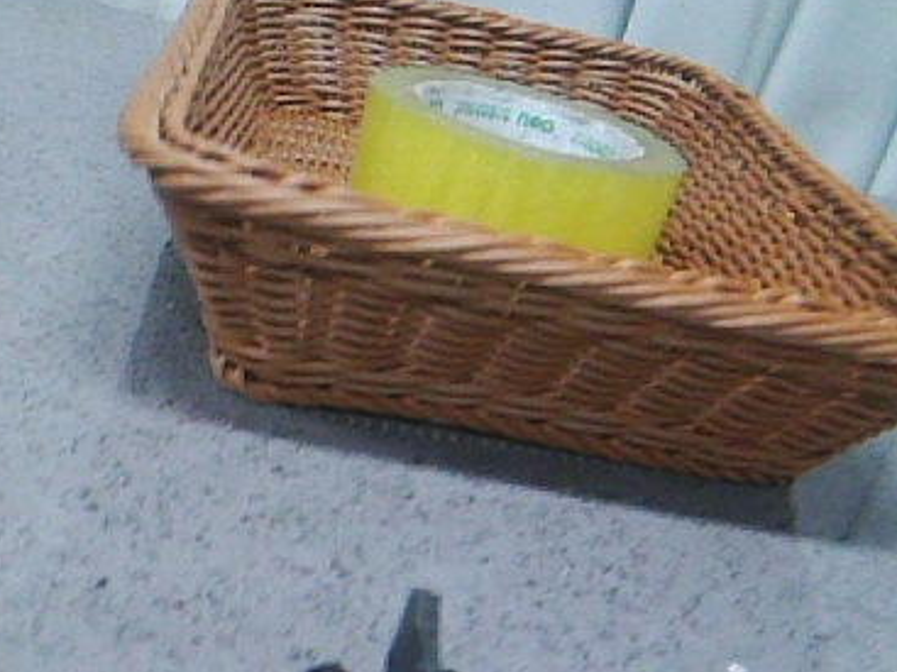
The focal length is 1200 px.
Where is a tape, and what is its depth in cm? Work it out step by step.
Pixel: (514, 157)
Edges: (363, 120), (674, 198)
Size in the image = √((674 - 363)² + (198 - 120)²) = 321 px
Actual size ≈ 10.5 cm
Distance from the camera = focal length × actual size / size in the image = 1200 × 10.5 / 321 = 39.3 cm
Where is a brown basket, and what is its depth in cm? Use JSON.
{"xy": [790, 326], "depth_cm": 28.4}
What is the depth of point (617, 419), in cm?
32.5
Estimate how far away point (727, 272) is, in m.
0.450
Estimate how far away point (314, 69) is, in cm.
55.8
